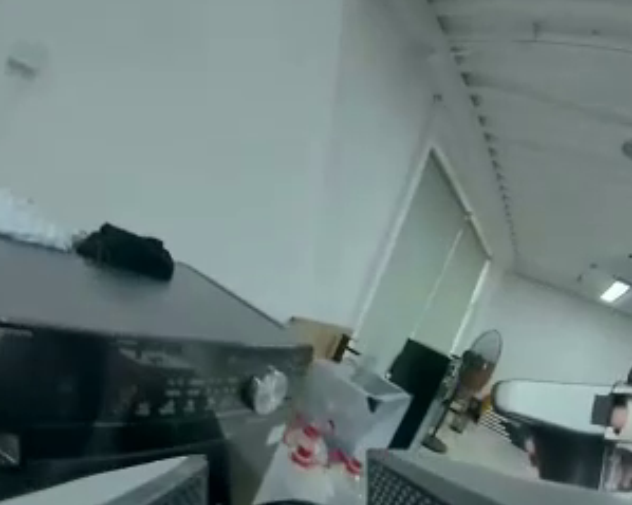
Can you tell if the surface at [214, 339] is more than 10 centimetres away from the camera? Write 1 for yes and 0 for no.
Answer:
1
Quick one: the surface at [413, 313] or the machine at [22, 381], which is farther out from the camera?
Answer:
the surface at [413, 313]
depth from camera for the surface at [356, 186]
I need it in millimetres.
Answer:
1734 millimetres
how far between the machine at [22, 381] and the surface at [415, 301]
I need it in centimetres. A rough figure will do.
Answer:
323 centimetres
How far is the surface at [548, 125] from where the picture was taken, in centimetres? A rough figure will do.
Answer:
205 centimetres
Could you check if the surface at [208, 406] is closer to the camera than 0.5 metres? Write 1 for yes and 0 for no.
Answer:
1
